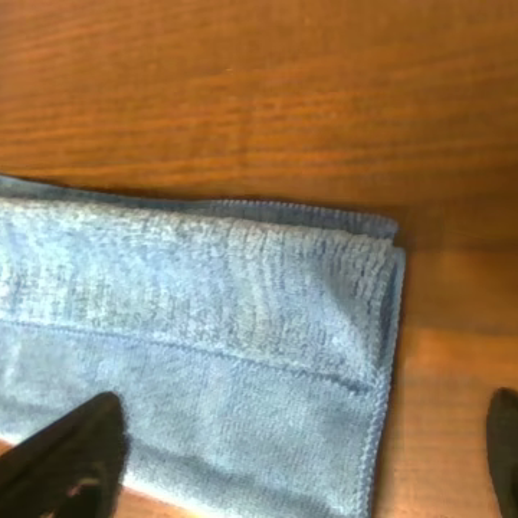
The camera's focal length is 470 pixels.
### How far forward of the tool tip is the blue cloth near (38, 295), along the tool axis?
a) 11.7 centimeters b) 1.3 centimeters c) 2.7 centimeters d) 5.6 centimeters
a

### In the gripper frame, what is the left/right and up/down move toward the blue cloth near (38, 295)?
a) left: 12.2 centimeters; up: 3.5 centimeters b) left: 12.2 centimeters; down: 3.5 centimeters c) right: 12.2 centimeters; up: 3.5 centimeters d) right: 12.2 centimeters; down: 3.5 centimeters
b

